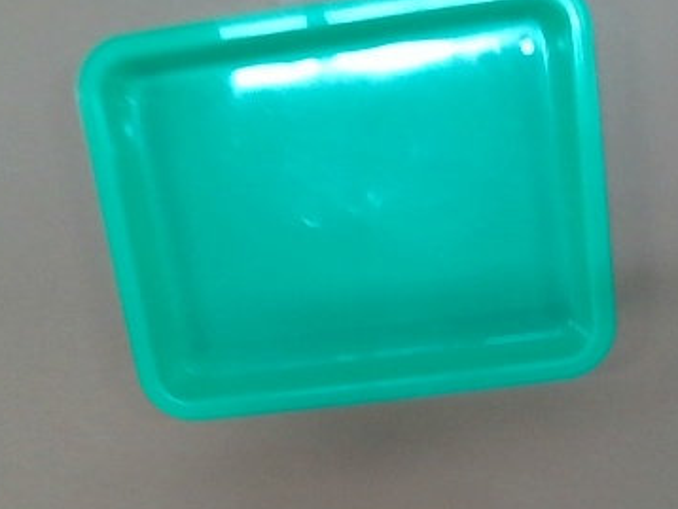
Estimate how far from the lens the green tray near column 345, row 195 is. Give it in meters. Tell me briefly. Roughly 0.512 meters from the viewpoint.
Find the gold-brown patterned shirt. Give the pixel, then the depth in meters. I can't find the gold-brown patterned shirt in this picture.
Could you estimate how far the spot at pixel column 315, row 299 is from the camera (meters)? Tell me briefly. Maybe 0.526 meters.
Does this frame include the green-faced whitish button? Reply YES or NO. NO
